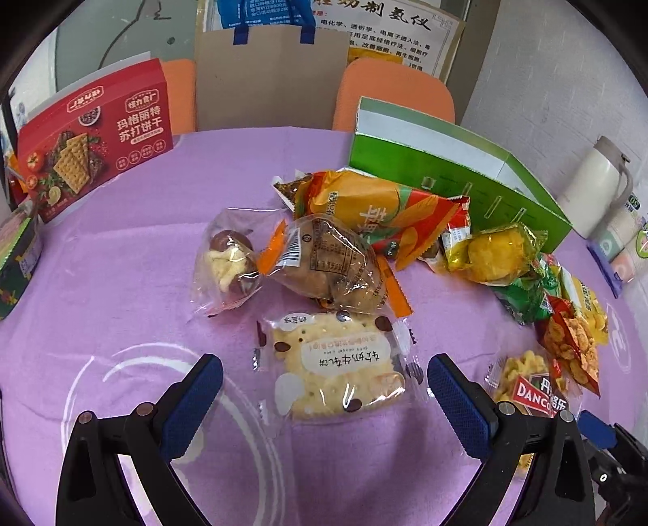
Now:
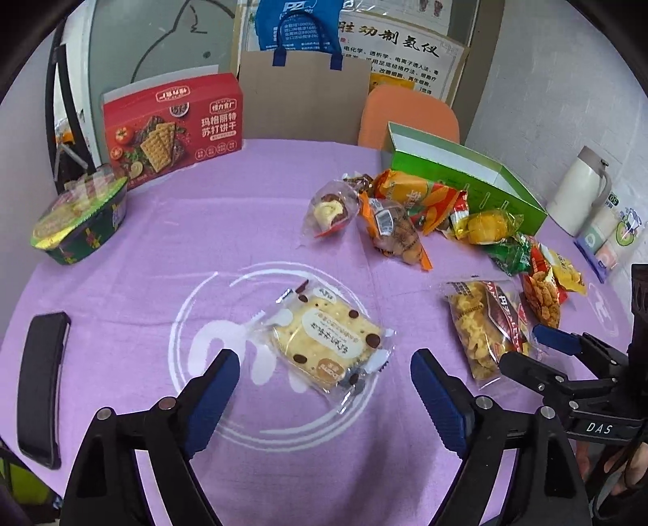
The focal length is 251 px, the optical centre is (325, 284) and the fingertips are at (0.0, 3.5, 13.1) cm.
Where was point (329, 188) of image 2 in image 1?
[227, 220]
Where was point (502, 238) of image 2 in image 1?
[518, 270]
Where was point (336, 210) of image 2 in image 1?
[235, 266]
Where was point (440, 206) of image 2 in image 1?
[424, 226]
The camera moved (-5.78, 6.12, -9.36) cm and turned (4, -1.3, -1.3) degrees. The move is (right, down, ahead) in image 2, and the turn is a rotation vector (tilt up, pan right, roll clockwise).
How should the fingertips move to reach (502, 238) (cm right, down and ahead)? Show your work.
Match in image 1: (518, 270)
Lens distortion: too large to triangulate
Depth ≈ 25.2 cm
Right of the camera ≈ 22.2 cm
Down from the camera ≈ -5.8 cm
From the fingertips = (right, down, depth) - fingertips = (22.2, -5.8, 25.2) - (0.0, 3.5, 13.1) = (22.2, -9.3, 12.1) cm
Between the fingers? no
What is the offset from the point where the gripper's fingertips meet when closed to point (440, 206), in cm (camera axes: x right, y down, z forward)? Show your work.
Match in image 1: (424, 226)
Lens distortion: too large to triangulate
Depth ≈ 24.3 cm
Right of the camera ≈ 12.5 cm
Down from the camera ≈ -8.5 cm
From the fingertips = (right, down, depth) - fingertips = (12.5, -8.5, 24.3) - (0.0, 3.5, 13.1) = (12.5, -12.0, 11.2) cm
Between the fingers? no
